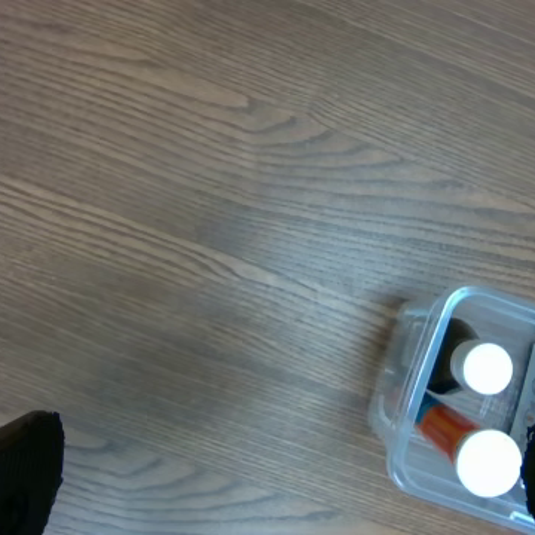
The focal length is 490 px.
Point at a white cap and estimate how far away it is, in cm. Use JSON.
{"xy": [489, 454], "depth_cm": 24.7}
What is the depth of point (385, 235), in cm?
38.8
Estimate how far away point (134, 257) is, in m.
0.365
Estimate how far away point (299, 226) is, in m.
0.380
